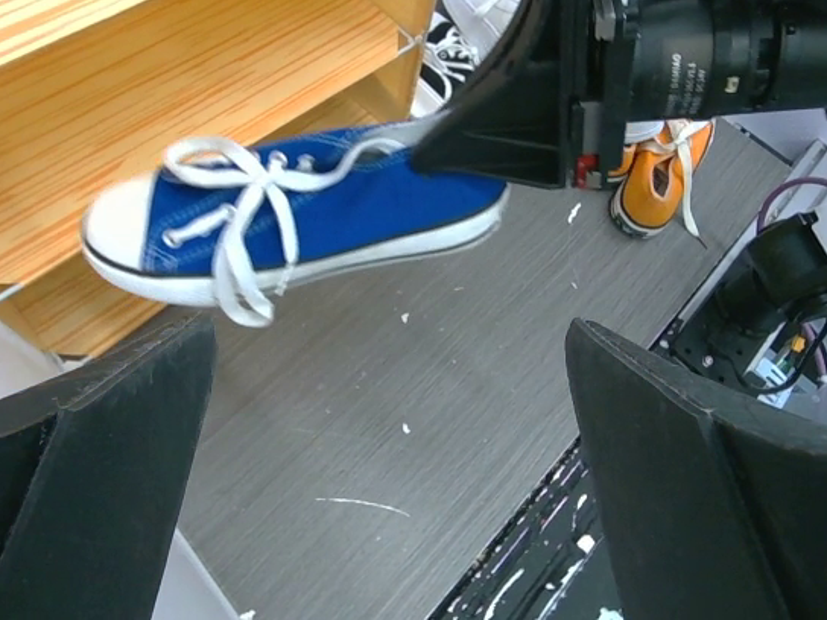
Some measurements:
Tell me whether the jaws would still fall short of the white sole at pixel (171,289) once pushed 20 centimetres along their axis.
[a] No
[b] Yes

[a]

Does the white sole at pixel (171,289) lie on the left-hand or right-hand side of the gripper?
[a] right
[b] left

[b]

